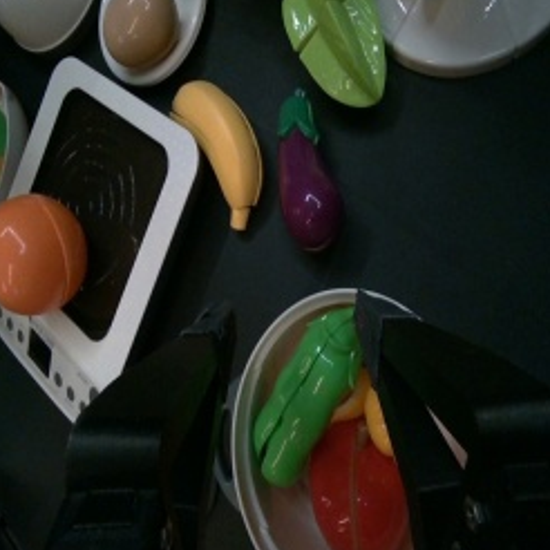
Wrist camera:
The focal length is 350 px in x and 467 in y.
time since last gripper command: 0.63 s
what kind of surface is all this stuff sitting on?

It's a plain, dark, nearly black flat surface.

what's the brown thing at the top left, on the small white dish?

It looks like a toy brown egg.

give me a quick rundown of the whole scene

Toy food and kitchen pieces are spread out below a gripper with two black fingers. A pot-like container between the fingers holds green, red and yellow-orange toy food, and a banana and an eggplant lie loose above it. A white-framed toy cooktop with a round orange piece on it is on the left, with an egg on a small white dish near the top.

Work out how far the banana located at column 215, row 144 is from the camera's viewpoint. (Unit: mm) Format: JSON

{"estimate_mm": 239}

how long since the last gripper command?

It's been 0.63 s since the last gripper command.

